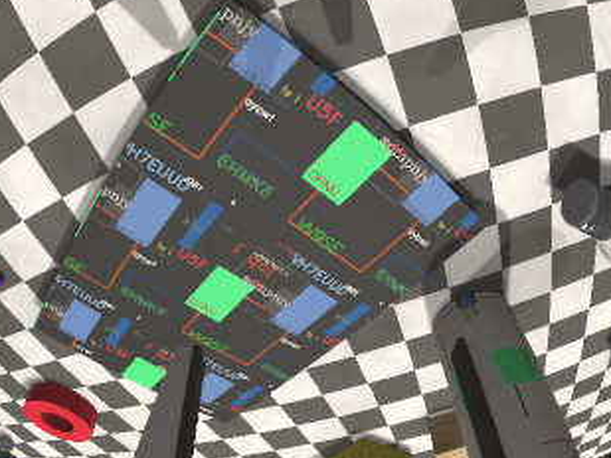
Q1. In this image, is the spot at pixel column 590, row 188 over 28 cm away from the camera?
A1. nope

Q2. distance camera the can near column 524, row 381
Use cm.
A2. ~17.6 cm

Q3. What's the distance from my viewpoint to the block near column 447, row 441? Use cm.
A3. ~29.3 cm

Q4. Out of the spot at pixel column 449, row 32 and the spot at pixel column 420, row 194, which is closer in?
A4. the spot at pixel column 449, row 32

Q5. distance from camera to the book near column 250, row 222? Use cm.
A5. ~18.9 cm

